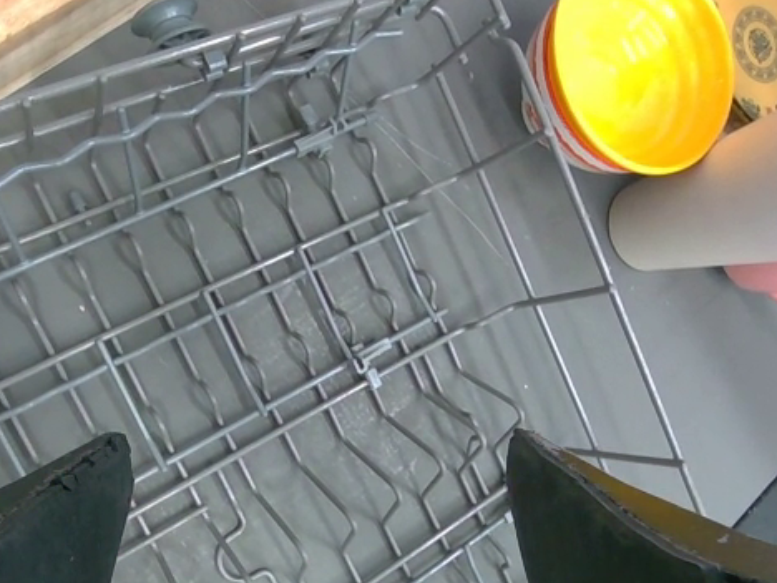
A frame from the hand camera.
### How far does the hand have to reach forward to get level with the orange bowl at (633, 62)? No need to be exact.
12 inches

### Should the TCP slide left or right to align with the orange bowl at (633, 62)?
Right

